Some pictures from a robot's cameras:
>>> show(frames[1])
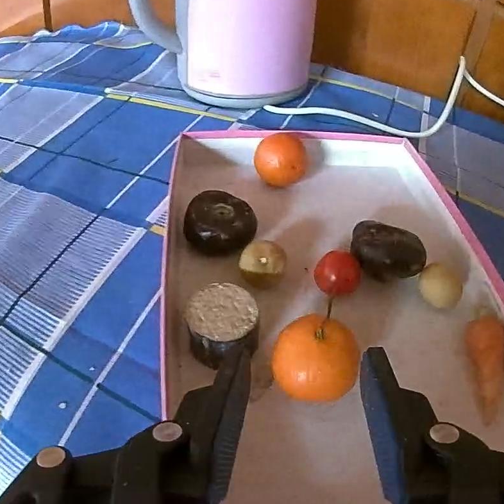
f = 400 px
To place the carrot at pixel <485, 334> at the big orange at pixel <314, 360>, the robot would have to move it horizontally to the left in the image.
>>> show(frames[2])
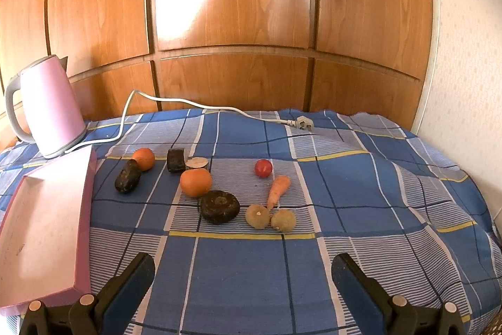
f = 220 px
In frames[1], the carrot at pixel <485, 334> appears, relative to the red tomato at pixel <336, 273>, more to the right.
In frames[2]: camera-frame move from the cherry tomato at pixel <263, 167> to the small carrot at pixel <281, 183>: 20 mm to the right, 23 mm down and 25 mm back
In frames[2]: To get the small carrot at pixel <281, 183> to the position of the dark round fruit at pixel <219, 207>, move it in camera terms 76 mm to the left, 28 mm down and 40 mm back.
